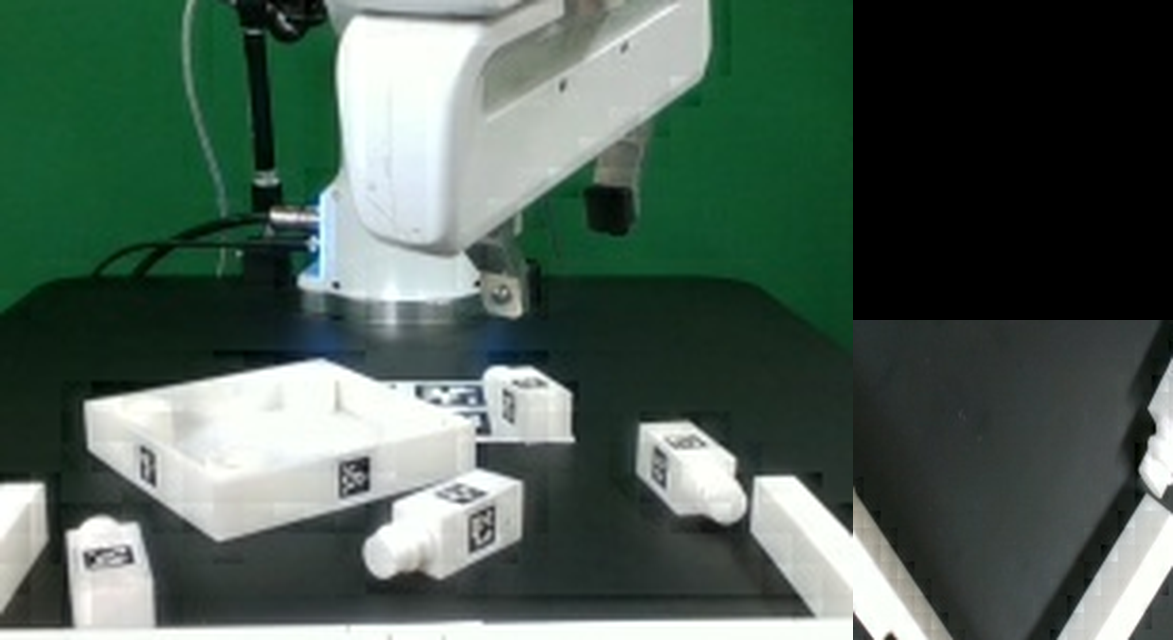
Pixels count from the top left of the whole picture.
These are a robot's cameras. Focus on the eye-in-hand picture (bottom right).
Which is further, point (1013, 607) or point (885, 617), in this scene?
point (1013, 607)

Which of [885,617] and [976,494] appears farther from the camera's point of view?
[976,494]

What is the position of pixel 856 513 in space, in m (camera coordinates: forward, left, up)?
(0.196, 0.091, -0.011)

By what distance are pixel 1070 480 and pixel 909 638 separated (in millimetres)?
126

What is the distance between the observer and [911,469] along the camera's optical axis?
0.216 meters

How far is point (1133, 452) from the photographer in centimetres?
25.7

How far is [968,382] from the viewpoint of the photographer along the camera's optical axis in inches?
8.58

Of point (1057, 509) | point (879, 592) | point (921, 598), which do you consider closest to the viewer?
point (879, 592)

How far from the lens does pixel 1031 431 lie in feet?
0.766

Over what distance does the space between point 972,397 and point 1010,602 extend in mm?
90

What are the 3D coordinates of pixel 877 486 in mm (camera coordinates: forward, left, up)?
(212, 85, -2)

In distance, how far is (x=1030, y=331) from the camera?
223 millimetres

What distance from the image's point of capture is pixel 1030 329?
8.78 inches

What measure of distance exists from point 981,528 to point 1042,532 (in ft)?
0.151

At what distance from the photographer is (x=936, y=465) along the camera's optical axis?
0.220 metres

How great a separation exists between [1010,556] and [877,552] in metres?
0.090

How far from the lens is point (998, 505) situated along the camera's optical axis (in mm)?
234

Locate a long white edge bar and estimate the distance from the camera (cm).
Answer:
[1097, 607], 24.8 cm
